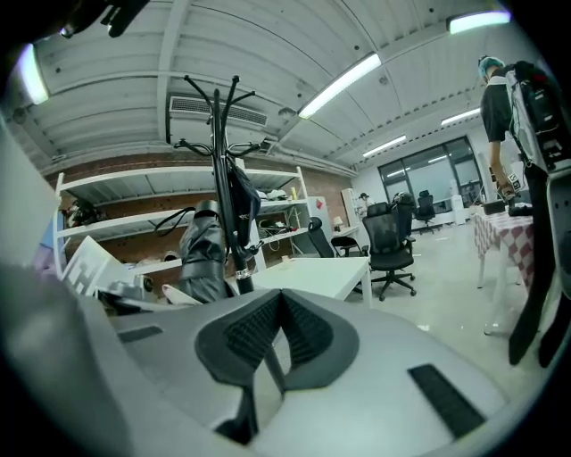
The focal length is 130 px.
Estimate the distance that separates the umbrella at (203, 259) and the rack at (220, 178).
around 31.9 centimeters
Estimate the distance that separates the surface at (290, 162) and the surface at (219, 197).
around 276.3 centimeters
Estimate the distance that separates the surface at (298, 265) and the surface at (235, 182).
around 90.7 centimeters
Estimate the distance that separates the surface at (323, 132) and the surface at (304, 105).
around 141.8 centimeters
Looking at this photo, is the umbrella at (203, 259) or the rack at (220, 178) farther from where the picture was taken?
the rack
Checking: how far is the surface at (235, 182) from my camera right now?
around 41.6 centimeters
